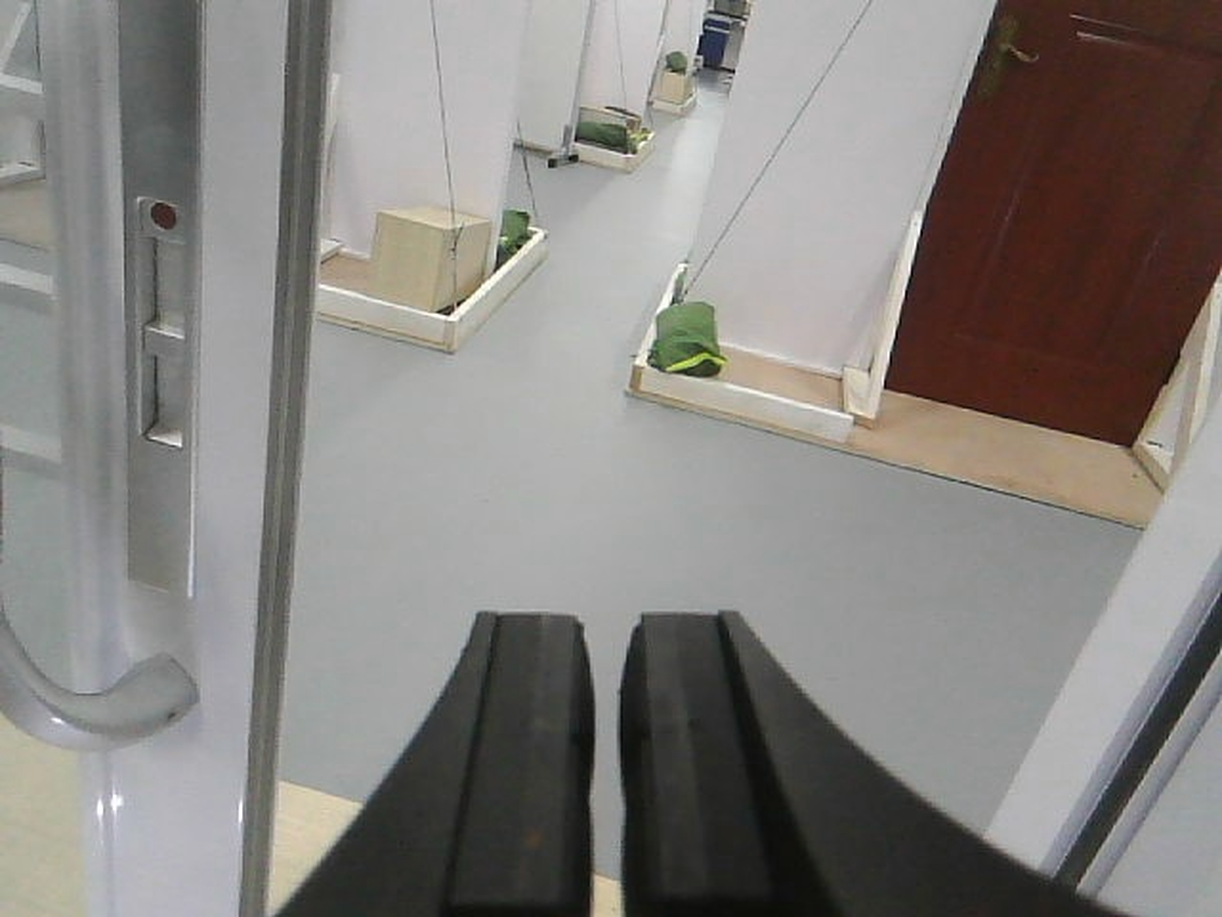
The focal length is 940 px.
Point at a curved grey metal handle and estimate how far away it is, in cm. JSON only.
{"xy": [155, 696], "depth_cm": 42.3}
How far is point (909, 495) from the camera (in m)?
2.363
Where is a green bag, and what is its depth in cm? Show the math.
Position in the image: (684, 348)
Edges: (655, 339), (716, 339)
Size in the image = 716 − 655 = 61 px
True size ≈ 17.4 cm
Depth = focal length × true size ÷ size in the image = 940 × 17.4 ÷ 61 = 268.1 cm
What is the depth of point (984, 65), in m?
2.600
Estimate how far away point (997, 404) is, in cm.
296.0
